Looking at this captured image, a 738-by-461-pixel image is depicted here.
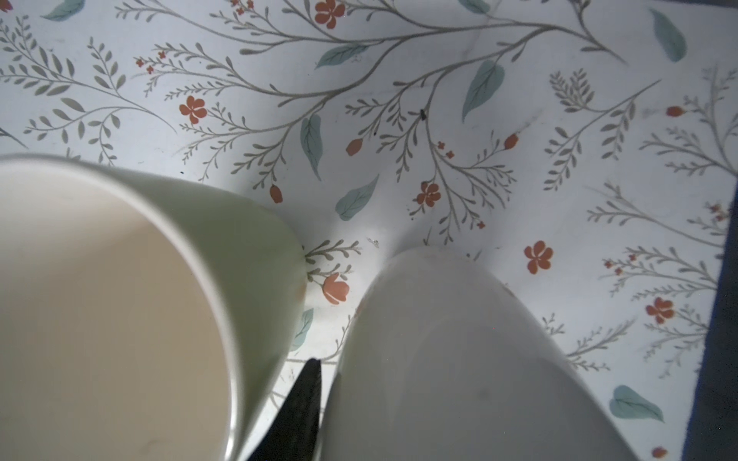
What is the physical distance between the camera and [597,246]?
5.71 inches

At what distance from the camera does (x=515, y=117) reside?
143mm

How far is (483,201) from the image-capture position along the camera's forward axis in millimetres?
146

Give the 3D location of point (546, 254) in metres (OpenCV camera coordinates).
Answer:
(0.108, 0.016, 0.146)

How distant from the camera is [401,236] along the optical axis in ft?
0.489

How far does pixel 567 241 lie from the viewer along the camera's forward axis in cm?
14.5

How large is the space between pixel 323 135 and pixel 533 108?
0.385 ft

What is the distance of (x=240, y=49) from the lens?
147 millimetres

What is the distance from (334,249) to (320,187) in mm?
34

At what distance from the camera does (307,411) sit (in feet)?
0.230

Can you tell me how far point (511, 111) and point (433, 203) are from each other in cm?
6.3

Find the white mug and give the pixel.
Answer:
(459,359)

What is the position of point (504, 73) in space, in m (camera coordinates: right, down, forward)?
(0.082, -0.078, 0.142)

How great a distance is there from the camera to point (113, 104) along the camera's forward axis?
0.151 metres

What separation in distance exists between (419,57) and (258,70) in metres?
0.091
